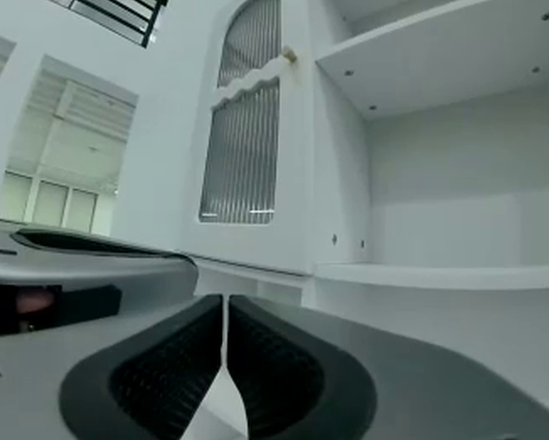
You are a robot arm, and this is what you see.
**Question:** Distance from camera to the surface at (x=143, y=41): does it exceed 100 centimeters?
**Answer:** Yes.

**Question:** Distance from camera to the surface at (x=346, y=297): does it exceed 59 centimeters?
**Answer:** No.

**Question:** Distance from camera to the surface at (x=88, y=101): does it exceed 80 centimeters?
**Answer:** Yes.

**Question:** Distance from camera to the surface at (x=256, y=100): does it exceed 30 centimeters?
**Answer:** Yes.

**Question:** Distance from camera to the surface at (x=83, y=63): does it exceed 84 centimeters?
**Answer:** Yes.

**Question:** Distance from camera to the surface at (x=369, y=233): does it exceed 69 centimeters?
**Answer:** No.

